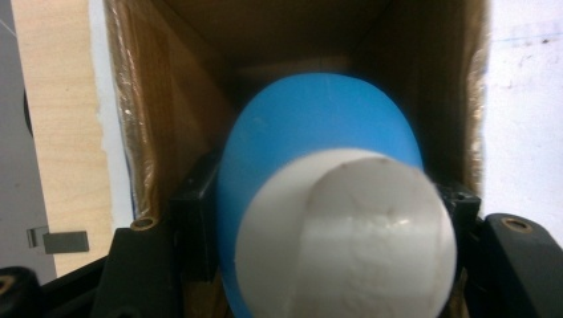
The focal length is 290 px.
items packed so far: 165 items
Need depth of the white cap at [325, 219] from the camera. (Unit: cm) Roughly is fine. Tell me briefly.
6 centimeters from the camera.
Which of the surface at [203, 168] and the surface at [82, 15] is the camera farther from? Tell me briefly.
The surface at [82, 15].
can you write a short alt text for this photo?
a gripper holds a blue and white object over an open cardboard box.
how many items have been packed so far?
165 items
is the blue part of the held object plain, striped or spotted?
plain
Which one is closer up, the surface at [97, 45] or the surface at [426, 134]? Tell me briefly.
The surface at [426, 134] is closer.
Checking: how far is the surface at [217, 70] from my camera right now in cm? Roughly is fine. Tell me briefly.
Approximately 17 centimeters.
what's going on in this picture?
black gripper fingers are holding a rounded blue item with a white end, with an open brown box below it on a light surface.
